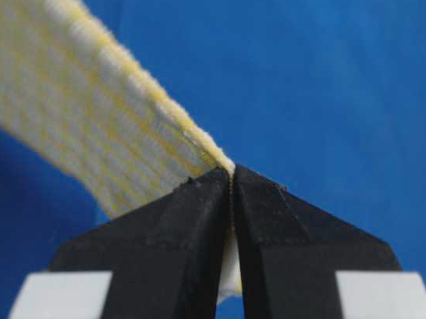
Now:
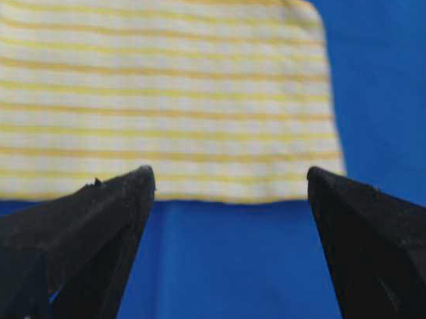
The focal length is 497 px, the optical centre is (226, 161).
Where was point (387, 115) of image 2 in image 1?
[306, 146]
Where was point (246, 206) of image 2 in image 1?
hidden
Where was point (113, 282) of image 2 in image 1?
on the gripper
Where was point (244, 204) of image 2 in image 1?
hidden
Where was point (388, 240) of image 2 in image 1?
on the gripper
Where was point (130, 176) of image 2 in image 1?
on the gripper
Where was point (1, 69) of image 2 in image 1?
out of view
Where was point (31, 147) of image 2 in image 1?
out of view
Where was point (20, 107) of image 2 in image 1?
out of view
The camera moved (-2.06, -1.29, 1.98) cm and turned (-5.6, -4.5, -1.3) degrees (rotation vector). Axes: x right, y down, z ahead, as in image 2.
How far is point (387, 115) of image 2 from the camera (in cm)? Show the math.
Match in image 1: (306, 146)
Lens distortion: small
Corrected for the turn = (306, 146) rotated by (5.6, 4.5, 1.3) degrees = (348, 99)
Disparity in x = 348 - 387 = -39 px
Pixels from centre = 348 - 226 = 122 px
Depth = (focal length * move right - pixels from centre * move ahead) / disparity = (497 * (-2.06) - 122 * 1.98) / (-39) = (-1023.82 - 241.56) / (-39) = -1265.38 / (-39) = 32.4 cm
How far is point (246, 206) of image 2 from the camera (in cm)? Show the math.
Match in image 1: hidden, so can't triangulate
Estimated depth: about 29.9 cm
